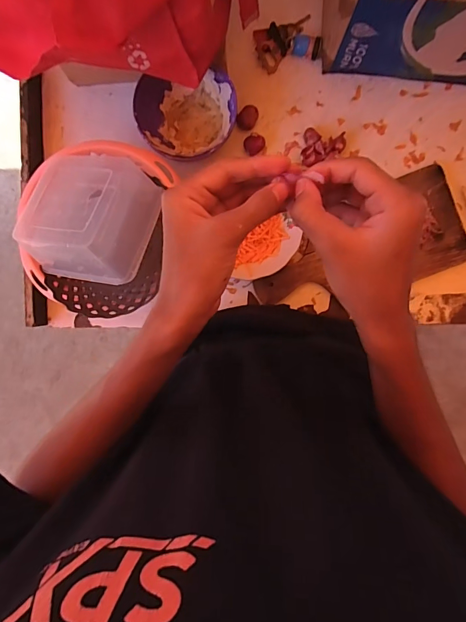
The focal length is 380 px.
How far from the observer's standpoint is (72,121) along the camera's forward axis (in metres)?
0.64

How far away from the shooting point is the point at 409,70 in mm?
585

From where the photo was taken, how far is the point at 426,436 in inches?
12.02

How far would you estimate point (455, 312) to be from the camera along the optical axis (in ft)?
2.11

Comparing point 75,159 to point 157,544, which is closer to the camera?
point 157,544

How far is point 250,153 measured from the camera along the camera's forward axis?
62.7cm

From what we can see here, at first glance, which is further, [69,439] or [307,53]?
[307,53]

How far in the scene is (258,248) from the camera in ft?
2.04

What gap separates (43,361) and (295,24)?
1316 mm

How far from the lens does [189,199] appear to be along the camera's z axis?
260 mm

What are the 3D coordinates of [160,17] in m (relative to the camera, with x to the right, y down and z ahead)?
(-0.083, -0.337, 0.441)

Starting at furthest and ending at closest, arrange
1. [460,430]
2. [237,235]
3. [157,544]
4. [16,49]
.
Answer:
[460,430] > [16,49] > [237,235] > [157,544]

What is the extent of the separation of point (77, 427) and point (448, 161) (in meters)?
0.67

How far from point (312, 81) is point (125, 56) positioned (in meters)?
0.31

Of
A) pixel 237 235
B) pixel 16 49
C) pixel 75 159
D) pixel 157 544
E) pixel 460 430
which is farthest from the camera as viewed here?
pixel 460 430

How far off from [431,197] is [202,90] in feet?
1.34

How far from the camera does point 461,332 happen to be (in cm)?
133.8

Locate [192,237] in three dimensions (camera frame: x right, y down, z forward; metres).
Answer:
(-0.027, -0.049, 0.255)

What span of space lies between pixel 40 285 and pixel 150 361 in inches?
14.95

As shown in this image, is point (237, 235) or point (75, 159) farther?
point (75, 159)

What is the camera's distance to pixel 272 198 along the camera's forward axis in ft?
0.86

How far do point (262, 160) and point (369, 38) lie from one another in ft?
1.35

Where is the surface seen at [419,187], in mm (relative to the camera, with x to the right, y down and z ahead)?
(299, -198, 614)
